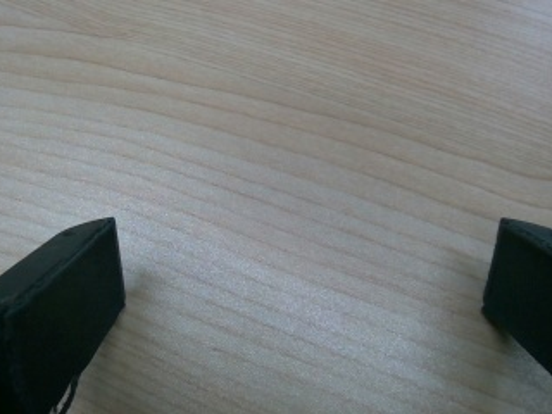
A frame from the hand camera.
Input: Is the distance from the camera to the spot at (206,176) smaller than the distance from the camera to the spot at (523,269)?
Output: Nope
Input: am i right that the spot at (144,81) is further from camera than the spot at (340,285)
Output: Yep
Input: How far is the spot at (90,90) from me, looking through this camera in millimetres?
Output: 128
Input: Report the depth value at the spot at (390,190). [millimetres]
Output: 112
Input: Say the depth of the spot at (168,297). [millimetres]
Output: 97
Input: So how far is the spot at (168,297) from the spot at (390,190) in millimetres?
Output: 70
